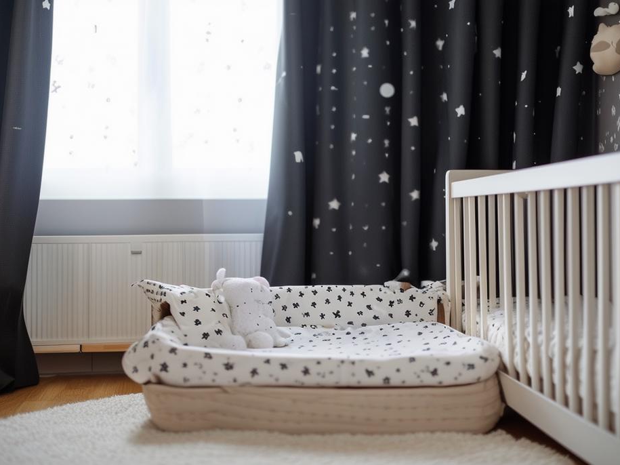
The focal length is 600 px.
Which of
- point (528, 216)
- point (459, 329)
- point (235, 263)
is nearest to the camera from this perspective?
point (528, 216)

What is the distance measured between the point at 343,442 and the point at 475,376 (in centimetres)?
40

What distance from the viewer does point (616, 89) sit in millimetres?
2248

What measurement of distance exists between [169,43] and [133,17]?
0.18 meters

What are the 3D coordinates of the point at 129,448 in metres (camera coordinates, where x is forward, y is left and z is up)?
(1.54, 0.46, -0.55)

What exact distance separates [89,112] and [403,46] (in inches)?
52.5

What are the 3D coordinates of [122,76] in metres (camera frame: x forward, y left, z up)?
(2.54, 0.79, 0.65)

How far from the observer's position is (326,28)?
2.48 m

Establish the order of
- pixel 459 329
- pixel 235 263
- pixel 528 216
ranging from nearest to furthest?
pixel 528 216
pixel 459 329
pixel 235 263

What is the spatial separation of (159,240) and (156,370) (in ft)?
3.06

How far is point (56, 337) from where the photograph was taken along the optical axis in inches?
95.9

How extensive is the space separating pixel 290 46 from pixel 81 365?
1580mm

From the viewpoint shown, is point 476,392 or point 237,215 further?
point 237,215

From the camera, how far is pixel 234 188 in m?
2.61

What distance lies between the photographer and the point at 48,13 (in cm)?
234

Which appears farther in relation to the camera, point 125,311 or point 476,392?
point 125,311

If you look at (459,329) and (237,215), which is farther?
(237,215)

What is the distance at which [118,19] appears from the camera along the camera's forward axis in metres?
2.52

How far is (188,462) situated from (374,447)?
46 centimetres

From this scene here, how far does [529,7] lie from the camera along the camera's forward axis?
7.80ft

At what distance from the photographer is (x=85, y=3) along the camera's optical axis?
2.51 metres

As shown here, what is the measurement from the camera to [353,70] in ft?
8.18

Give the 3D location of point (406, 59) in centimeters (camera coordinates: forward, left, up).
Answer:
(246, -40, 70)
